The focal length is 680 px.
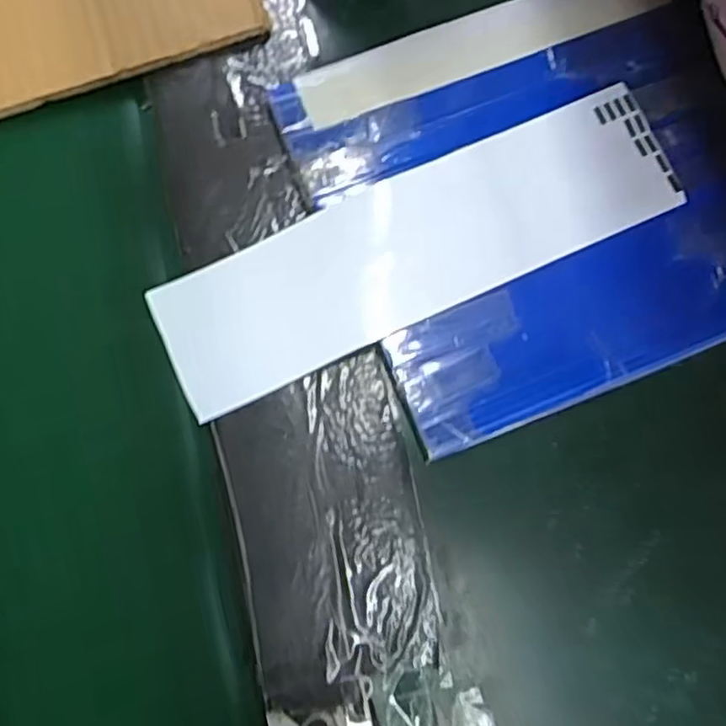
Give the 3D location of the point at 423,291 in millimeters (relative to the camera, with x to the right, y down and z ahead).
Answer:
(26, -31, 297)

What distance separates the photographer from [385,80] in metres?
0.323

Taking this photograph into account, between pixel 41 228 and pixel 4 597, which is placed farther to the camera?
pixel 41 228

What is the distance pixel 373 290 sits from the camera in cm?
29.8

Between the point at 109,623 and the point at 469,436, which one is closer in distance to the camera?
the point at 469,436

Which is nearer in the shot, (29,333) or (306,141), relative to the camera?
(306,141)

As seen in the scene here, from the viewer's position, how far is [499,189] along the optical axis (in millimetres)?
310

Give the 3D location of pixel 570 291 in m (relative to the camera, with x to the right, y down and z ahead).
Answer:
(0.093, -0.032, 0.302)

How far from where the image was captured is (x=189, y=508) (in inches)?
23.19

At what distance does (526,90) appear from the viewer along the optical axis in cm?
32.2

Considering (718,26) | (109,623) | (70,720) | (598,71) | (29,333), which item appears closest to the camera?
(718,26)

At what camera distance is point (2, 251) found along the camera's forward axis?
2.046 feet

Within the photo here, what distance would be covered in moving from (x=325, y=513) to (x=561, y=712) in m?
0.123

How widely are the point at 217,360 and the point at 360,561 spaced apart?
106 mm

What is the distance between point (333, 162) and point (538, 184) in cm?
9.5

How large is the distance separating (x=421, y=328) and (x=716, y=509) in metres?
0.152

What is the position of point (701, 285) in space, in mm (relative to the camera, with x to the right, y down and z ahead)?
(152, -35, 303)

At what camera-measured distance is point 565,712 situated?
27.1cm

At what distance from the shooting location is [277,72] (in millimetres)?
326

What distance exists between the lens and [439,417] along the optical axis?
0.951ft

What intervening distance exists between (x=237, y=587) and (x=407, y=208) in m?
0.357

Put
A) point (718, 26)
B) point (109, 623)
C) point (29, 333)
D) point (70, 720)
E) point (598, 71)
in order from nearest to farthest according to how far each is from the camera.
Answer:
point (718, 26), point (598, 71), point (70, 720), point (109, 623), point (29, 333)

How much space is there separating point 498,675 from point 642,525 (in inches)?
3.50
